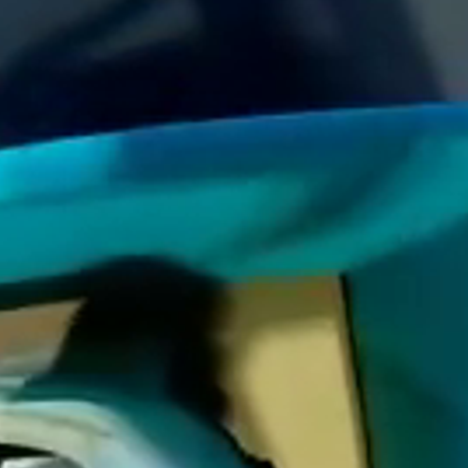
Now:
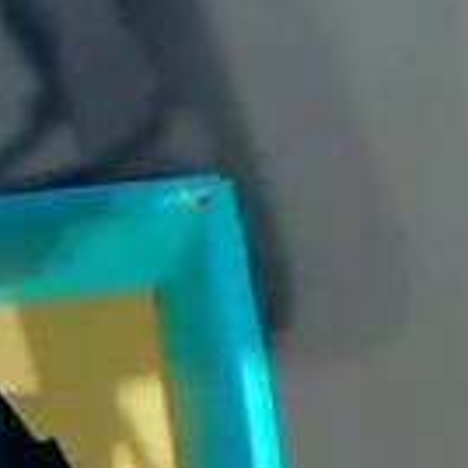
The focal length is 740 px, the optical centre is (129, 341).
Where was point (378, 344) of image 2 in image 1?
out of view
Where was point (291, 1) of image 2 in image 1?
out of view
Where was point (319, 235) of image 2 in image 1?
out of view
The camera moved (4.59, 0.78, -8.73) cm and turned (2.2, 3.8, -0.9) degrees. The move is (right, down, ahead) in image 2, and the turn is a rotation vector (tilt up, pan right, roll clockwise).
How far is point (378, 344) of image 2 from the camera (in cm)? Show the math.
In image 1: out of view, so can't triangulate
Depth by eye ≈ 34.9 cm
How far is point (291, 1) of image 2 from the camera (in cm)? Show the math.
In image 1: out of view, so can't triangulate
Depth by eye ≈ 35.8 cm
